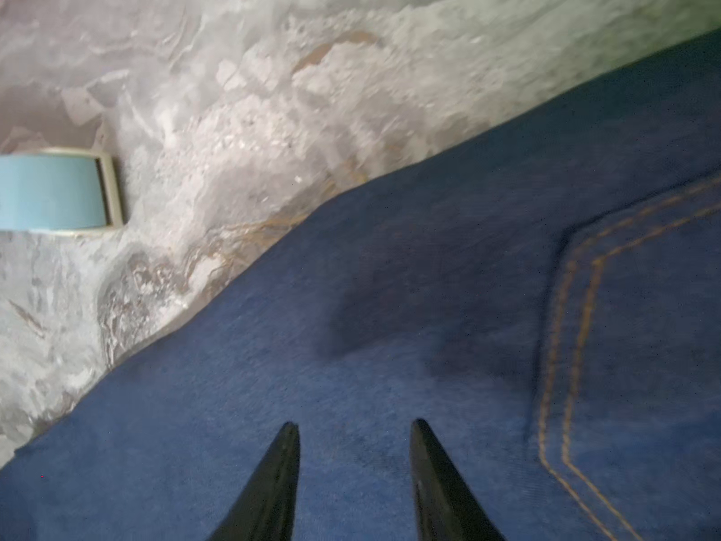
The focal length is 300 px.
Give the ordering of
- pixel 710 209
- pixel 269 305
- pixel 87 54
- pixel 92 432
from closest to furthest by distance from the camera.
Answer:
pixel 710 209
pixel 269 305
pixel 87 54
pixel 92 432

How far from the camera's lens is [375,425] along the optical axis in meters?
0.132

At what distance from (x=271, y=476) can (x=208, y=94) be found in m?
0.154

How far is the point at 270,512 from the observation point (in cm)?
6.4

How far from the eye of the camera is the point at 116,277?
0.198 metres

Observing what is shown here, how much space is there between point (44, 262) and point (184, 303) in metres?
0.145

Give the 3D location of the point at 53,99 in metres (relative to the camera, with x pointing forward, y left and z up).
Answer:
(0.185, 0.192, 0.099)

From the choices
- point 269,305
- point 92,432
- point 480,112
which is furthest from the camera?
point 92,432

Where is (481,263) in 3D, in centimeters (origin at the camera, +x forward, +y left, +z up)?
(10.2, -4.0, 0.2)

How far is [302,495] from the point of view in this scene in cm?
15.6

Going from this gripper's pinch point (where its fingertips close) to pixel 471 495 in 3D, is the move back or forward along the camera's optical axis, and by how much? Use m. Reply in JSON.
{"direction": "back", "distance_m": 0.030}

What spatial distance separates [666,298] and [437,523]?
0.268ft

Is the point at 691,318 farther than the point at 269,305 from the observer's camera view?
No

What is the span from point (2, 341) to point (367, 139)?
390 millimetres

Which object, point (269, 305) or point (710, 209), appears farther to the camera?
point (269, 305)

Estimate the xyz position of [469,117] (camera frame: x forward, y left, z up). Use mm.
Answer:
(108, -39, 51)

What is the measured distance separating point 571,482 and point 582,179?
0.310 feet

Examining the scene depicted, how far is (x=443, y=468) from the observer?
73 millimetres

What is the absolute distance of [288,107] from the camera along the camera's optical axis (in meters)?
0.132

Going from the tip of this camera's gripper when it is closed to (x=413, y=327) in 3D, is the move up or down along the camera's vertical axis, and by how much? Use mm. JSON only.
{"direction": "up", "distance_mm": 30}

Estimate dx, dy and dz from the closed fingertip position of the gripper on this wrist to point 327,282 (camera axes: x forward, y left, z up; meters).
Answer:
(0.027, 0.013, 0.045)

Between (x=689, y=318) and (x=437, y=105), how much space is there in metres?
0.096

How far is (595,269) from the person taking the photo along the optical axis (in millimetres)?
88

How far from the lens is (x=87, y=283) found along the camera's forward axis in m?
0.211

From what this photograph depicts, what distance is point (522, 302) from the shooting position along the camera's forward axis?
10.0 cm

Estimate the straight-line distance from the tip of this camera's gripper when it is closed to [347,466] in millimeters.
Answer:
60

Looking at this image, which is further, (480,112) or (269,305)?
(269,305)
